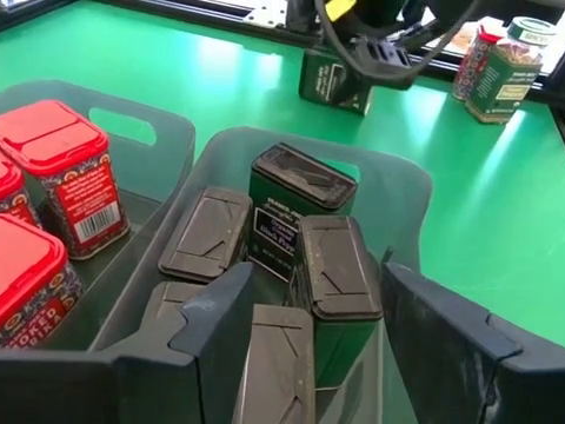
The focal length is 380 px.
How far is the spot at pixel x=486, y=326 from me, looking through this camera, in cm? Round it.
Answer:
7 centimeters
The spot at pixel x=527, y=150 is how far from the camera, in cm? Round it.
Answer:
42 centimeters
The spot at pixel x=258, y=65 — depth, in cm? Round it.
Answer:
50 centimeters
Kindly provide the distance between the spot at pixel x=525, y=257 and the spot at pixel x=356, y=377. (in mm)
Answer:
188 millimeters
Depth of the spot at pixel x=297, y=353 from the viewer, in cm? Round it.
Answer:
14 centimeters
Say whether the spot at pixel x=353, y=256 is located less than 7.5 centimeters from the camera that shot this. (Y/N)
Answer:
N
